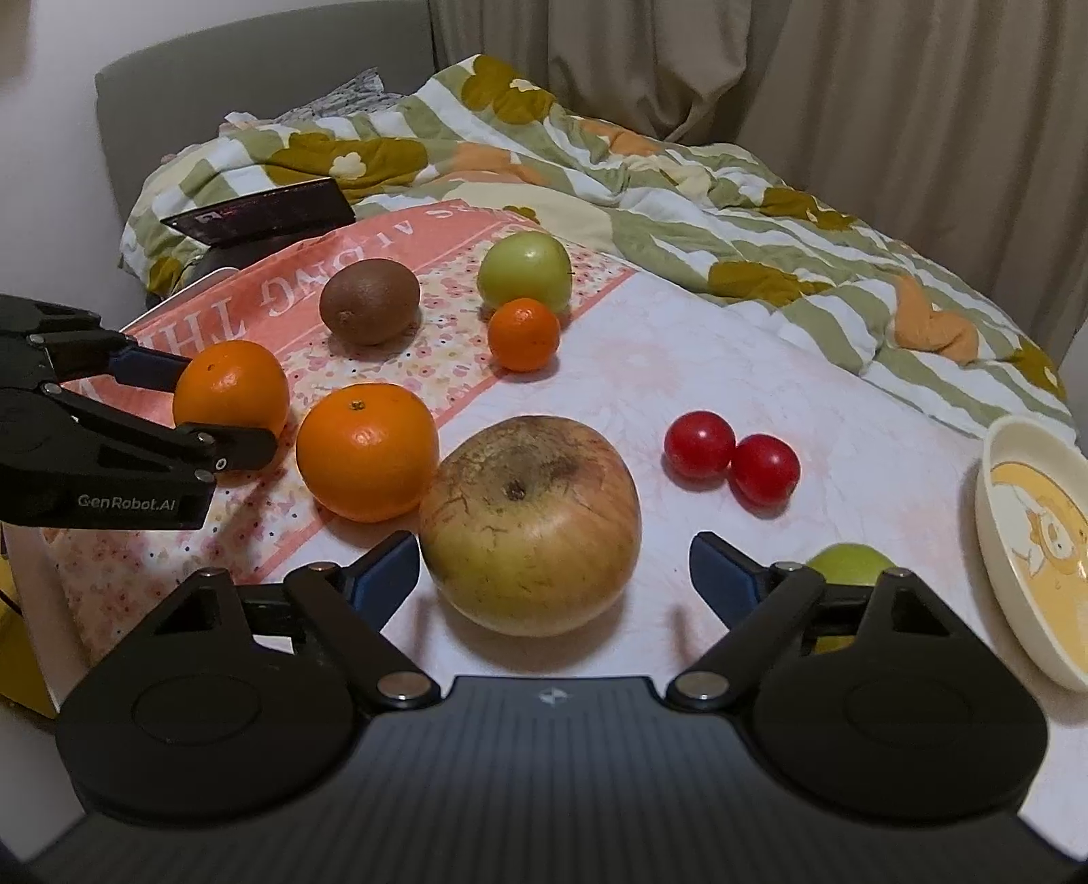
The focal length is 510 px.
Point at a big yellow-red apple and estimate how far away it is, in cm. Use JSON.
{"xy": [531, 523], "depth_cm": 13.5}
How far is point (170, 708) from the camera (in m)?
0.04
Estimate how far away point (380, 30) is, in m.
1.13
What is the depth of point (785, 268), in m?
0.76
